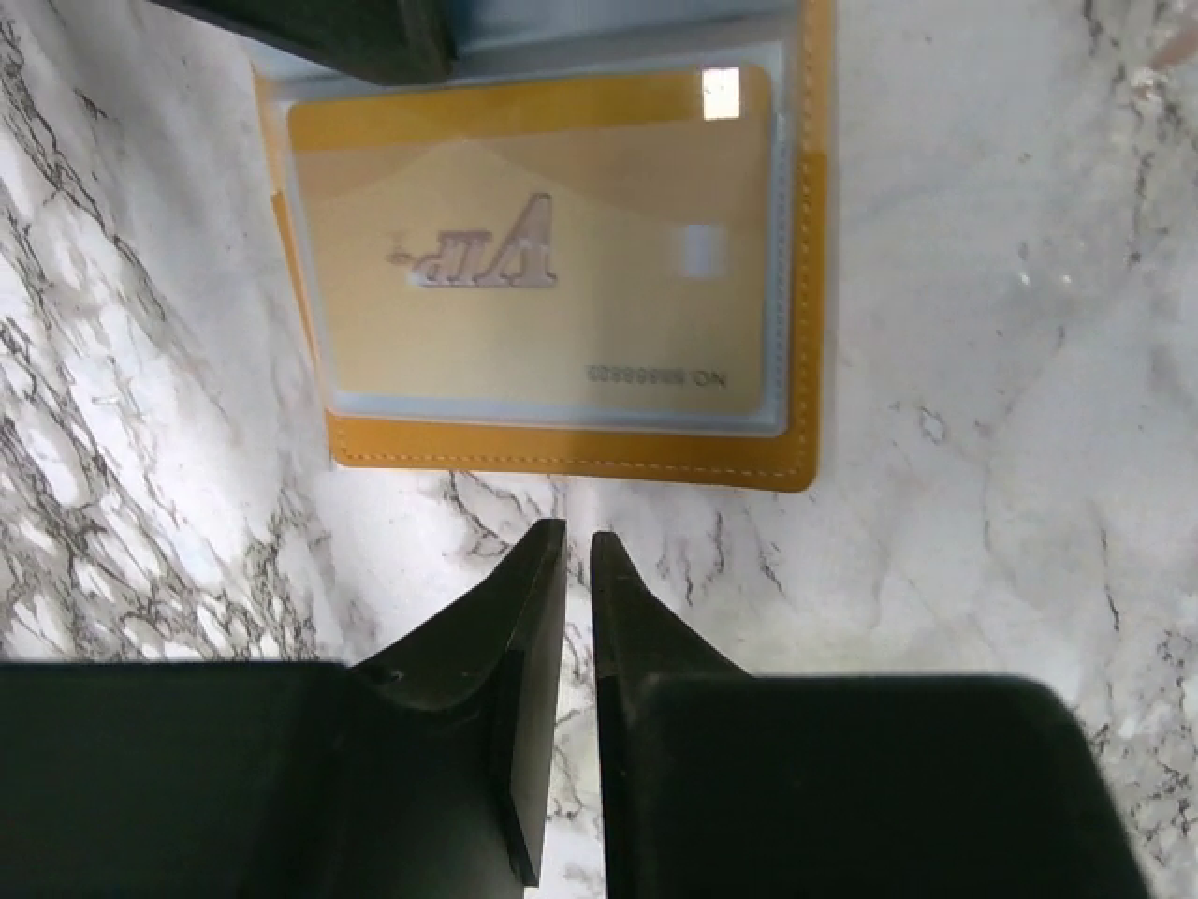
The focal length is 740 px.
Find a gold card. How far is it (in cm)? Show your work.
Location: (538, 251)
Opposite edges: (528, 83), (555, 425)
Size in pixels = √((555 - 528)² + (425 - 83)²) = 343 px
Actual size ≈ 5.9 cm
Depth = focal length · actual size / size in pixels = 740 · 5.9 / 343 = 12.7 cm
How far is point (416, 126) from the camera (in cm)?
12.3
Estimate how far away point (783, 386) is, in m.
0.129
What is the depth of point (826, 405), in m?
0.141
